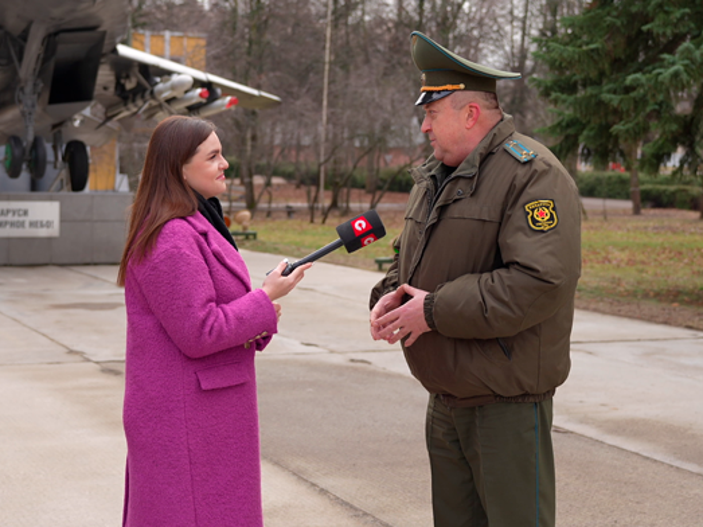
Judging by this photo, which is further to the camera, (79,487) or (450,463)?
(79,487)

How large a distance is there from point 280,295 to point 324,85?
31652 mm

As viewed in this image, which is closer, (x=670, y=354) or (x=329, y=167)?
(x=670, y=354)

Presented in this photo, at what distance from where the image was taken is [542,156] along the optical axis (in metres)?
2.84

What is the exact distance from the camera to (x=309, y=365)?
8438 millimetres

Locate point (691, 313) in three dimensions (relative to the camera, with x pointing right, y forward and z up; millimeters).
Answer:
(4205, 12015, -624)

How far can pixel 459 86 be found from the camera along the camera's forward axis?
2.91 metres

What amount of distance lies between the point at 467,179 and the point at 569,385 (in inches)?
204

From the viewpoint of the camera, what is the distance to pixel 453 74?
9.56 ft

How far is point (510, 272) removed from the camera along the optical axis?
2698 millimetres

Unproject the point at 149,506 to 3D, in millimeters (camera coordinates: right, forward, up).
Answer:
(-562, 2662, -677)

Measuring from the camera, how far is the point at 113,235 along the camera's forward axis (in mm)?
17687

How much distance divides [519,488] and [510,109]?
38376 millimetres

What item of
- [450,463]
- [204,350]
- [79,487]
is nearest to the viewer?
[204,350]

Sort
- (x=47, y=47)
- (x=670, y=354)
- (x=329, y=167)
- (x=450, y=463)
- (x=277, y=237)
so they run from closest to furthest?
(x=450, y=463) → (x=670, y=354) → (x=47, y=47) → (x=277, y=237) → (x=329, y=167)

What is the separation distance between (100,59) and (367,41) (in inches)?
1003

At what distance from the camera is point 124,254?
266 centimetres

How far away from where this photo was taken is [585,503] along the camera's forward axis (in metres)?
4.84

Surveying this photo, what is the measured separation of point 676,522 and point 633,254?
1721 cm

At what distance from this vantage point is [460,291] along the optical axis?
274 centimetres

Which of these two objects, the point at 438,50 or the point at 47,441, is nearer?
the point at 438,50

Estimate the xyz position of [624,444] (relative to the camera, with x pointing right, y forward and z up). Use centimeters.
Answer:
(168, 597, -111)

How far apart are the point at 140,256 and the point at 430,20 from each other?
38588mm
